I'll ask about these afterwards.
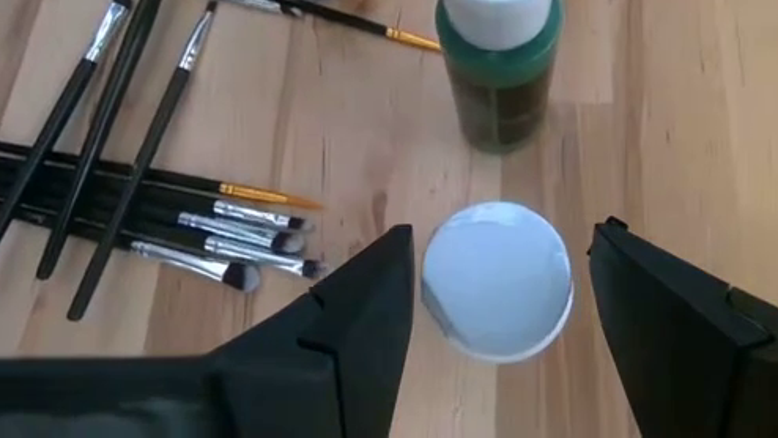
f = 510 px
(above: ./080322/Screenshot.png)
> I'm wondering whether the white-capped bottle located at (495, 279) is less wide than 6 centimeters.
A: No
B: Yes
B
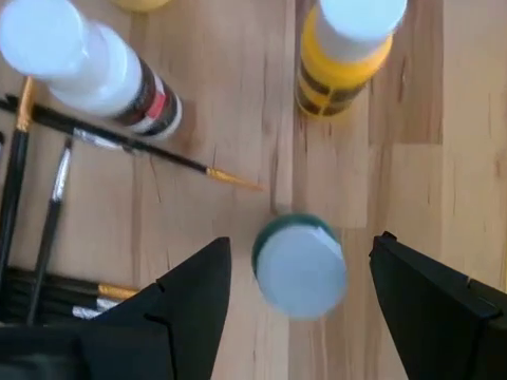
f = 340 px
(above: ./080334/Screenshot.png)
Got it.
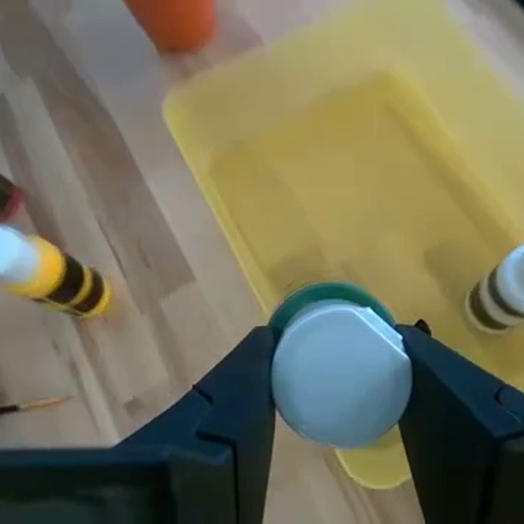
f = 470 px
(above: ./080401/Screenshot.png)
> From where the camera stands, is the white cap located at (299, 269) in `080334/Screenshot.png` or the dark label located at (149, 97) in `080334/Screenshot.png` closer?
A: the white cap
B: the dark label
A
